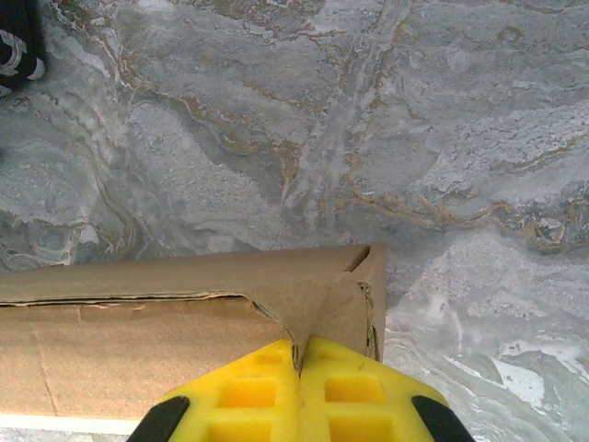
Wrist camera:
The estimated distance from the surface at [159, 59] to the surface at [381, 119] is 21 cm.
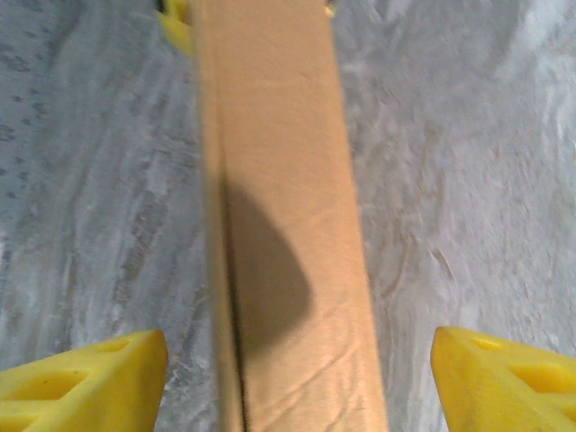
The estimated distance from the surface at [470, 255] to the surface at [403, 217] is 5 cm.
